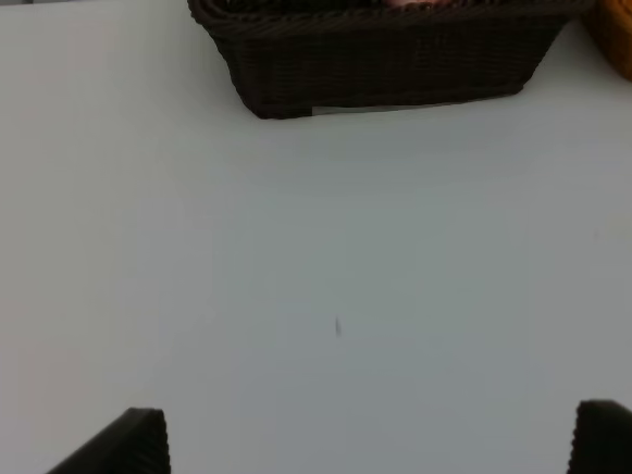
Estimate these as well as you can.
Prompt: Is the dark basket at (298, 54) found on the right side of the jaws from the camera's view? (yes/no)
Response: no

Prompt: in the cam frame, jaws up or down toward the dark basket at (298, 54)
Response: up

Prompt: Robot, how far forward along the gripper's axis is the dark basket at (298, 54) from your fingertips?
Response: 15.1 inches

